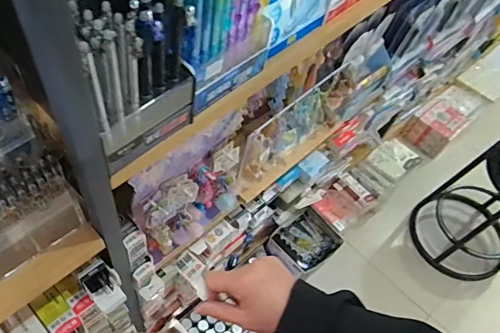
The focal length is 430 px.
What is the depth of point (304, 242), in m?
1.428
